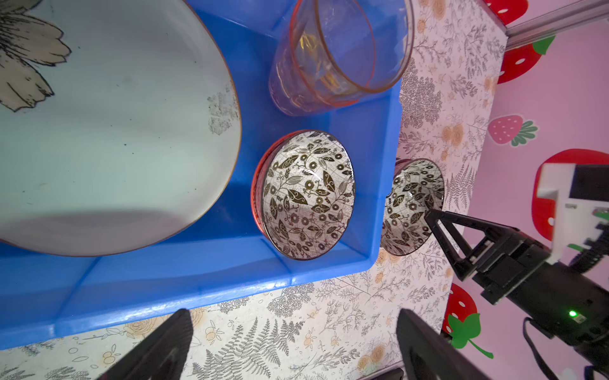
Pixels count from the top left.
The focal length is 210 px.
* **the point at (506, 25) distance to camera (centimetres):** 48.4
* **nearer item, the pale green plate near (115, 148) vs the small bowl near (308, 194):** pale green plate
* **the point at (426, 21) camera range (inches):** 13.8
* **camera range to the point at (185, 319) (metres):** 0.087
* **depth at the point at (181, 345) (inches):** 3.3
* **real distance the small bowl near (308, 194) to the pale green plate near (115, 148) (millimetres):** 182
